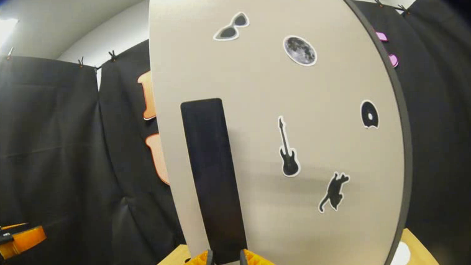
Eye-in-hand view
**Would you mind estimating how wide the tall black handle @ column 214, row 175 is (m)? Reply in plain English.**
From the image, the width of the tall black handle @ column 214, row 175 is estimated at 0.026 m.

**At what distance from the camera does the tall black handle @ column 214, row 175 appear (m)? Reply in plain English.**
From the lens, the tall black handle @ column 214, row 175 is about 0.128 m away.

